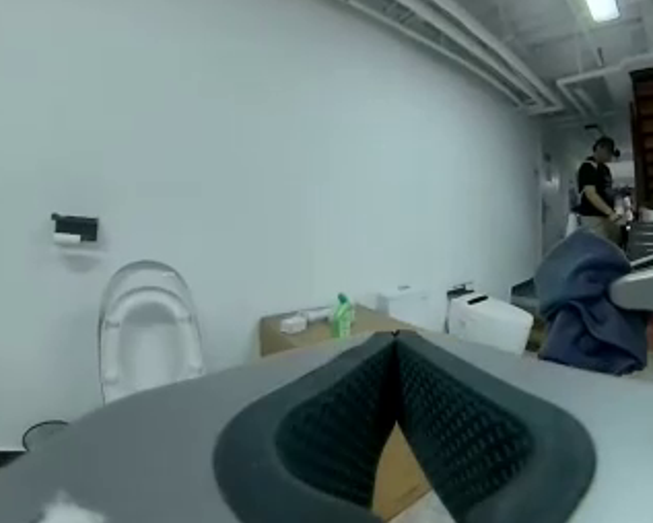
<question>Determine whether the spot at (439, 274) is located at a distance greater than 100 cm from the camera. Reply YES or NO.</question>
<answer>YES</answer>
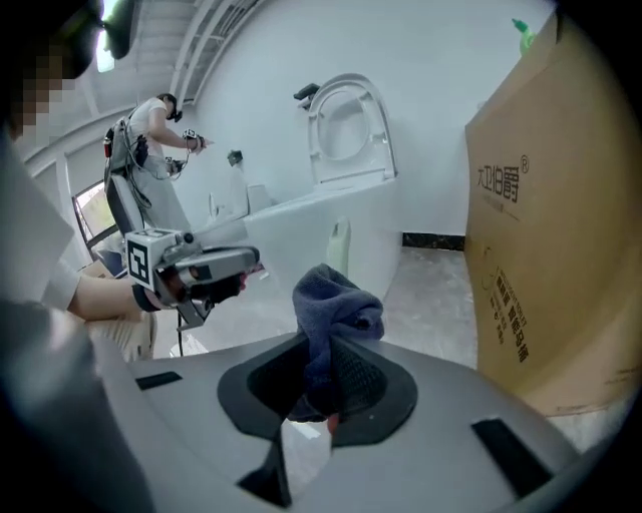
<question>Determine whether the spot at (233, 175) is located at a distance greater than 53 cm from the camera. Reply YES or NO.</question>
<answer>YES</answer>
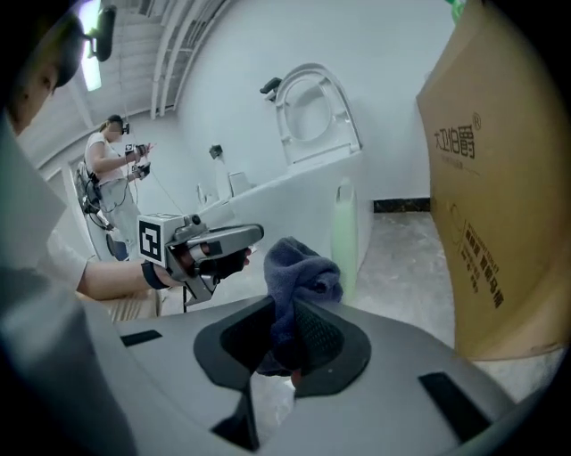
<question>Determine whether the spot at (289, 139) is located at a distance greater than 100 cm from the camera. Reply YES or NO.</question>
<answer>NO</answer>
